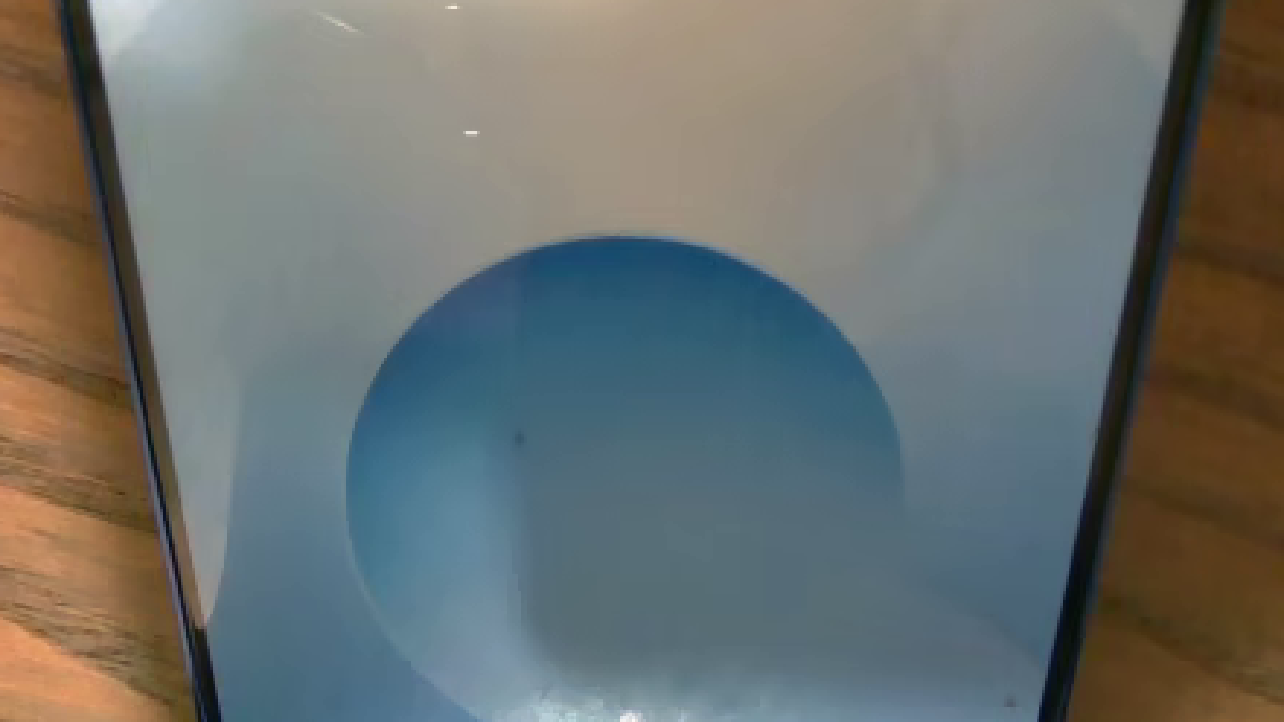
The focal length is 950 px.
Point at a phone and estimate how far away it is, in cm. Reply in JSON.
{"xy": [636, 257], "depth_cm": 7.1}
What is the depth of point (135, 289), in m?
0.07
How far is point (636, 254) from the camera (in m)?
0.07
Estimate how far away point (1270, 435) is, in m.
0.08
